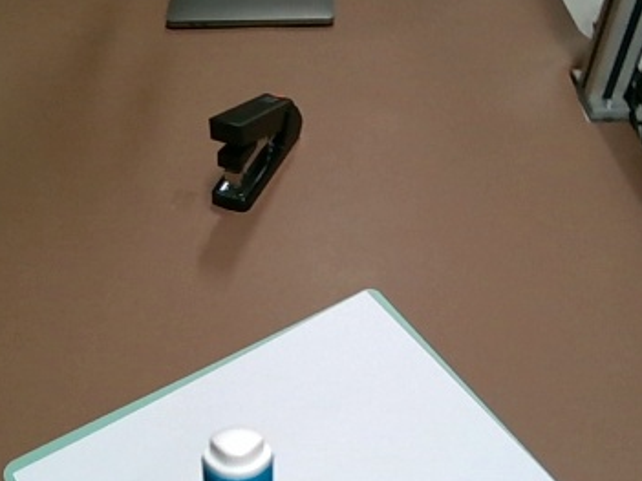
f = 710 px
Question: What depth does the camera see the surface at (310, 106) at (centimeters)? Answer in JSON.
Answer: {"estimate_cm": 77.3}

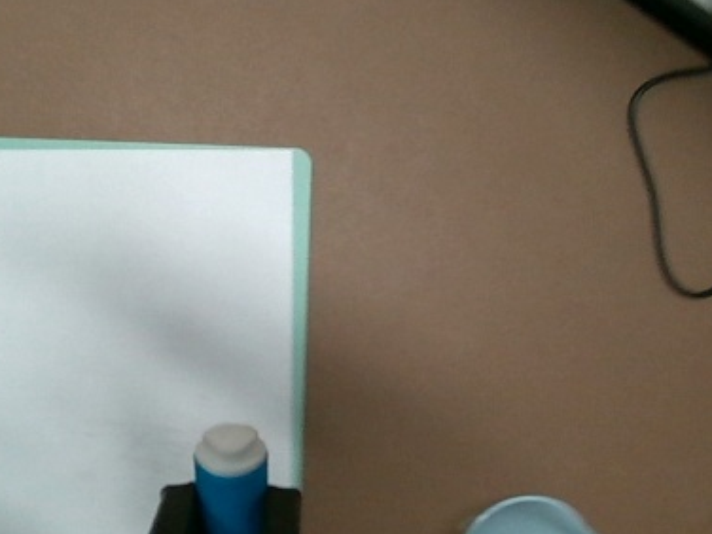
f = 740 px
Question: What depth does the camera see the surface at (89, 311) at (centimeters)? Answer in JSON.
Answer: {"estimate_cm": 40.5}

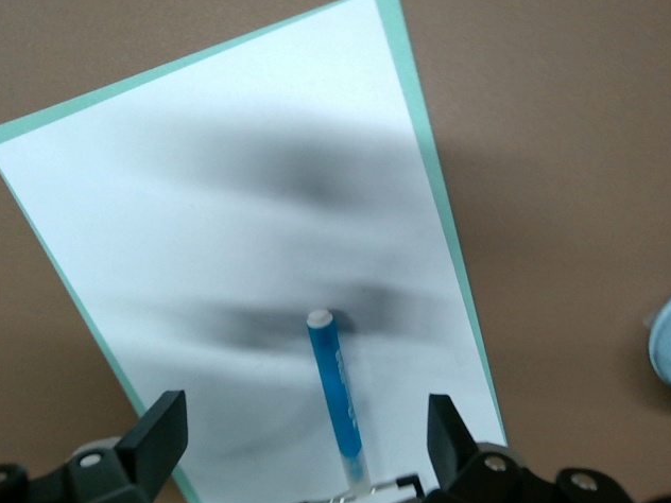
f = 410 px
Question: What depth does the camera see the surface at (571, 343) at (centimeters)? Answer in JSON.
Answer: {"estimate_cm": 25.0}

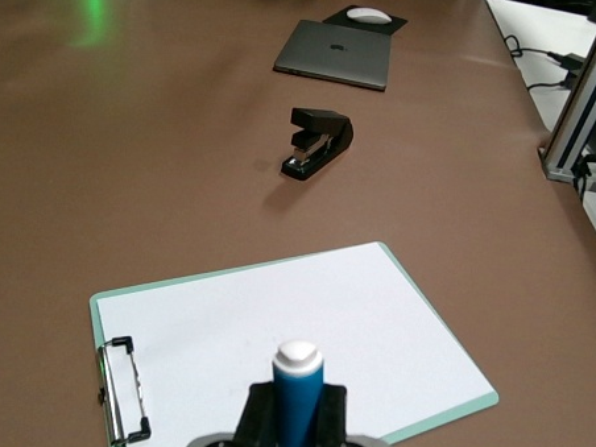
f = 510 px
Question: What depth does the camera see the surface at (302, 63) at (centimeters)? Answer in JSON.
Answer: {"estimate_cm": 96.3}

